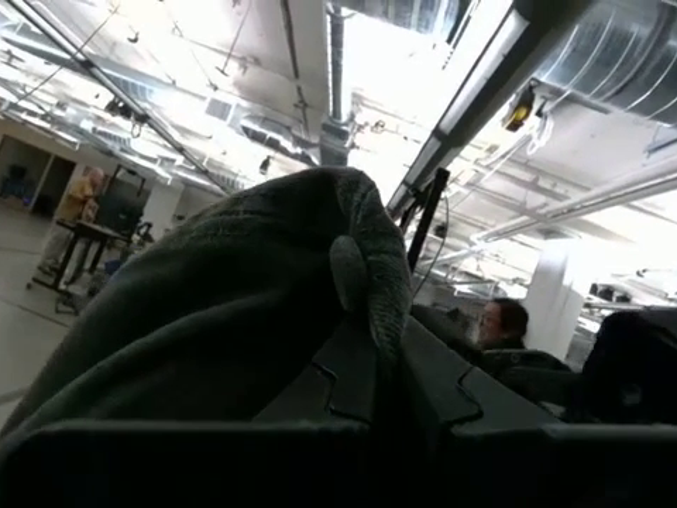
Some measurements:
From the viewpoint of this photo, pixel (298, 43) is three hundred sixty centimetres away.
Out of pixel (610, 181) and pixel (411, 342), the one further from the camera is pixel (610, 181).
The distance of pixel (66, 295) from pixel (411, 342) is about five hundred ninety-eight centimetres.
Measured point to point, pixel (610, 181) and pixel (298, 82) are two hundred seventy-five centimetres apart.
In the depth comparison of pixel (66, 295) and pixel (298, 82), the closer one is pixel (298, 82).
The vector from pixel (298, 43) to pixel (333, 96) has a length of forty-nine centimetres.
